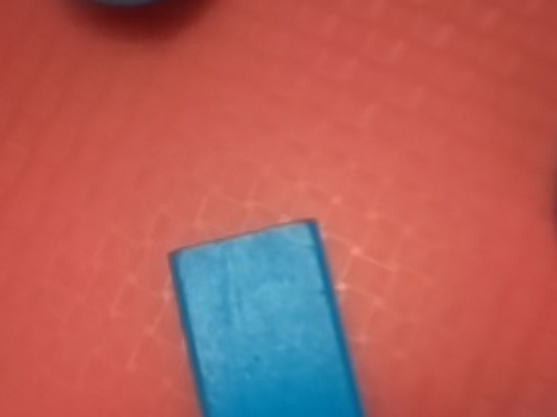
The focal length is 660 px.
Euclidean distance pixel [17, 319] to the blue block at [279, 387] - 5.9 cm
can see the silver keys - no
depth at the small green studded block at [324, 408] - not in this picture
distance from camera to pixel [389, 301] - 13.5 cm
